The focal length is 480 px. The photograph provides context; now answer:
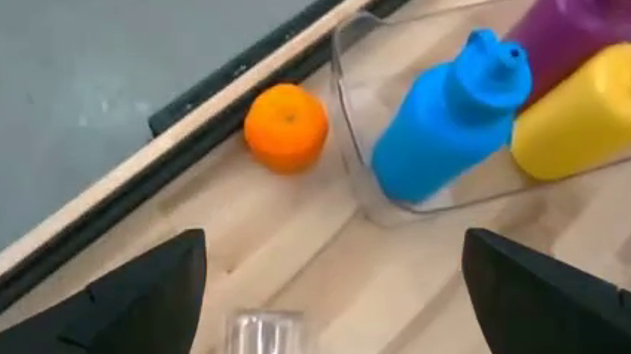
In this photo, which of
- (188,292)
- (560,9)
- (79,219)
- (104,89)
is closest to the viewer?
(188,292)

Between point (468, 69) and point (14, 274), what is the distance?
0.378 m

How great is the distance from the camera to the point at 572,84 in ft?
1.225

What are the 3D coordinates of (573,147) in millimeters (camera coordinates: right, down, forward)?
(207, -23, 392)

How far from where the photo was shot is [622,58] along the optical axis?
0.340 metres

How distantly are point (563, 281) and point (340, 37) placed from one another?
16.84 inches

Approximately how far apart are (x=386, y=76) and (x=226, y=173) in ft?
0.610

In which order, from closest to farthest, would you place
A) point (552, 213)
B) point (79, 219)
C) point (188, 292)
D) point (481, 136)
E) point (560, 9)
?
point (188, 292), point (481, 136), point (560, 9), point (79, 219), point (552, 213)

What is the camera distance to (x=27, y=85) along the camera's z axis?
1.334 m

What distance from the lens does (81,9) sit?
1.419m

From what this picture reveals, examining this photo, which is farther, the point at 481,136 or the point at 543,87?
the point at 543,87

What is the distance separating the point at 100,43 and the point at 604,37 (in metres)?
1.372

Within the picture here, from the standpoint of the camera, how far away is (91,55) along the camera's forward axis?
1380mm

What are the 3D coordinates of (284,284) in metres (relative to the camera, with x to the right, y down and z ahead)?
(-0.027, 0.092, 0.414)

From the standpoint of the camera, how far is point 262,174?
44.0cm

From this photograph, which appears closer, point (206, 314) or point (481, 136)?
point (481, 136)

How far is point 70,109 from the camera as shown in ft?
4.346

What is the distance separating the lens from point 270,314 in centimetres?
40.6

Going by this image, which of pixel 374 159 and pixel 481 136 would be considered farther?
pixel 374 159

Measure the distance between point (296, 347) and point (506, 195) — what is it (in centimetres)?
23.9

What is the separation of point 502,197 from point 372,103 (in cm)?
15.1

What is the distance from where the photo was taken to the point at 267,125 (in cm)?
39.9

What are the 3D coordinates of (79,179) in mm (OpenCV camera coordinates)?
(-637, 6, 1272)
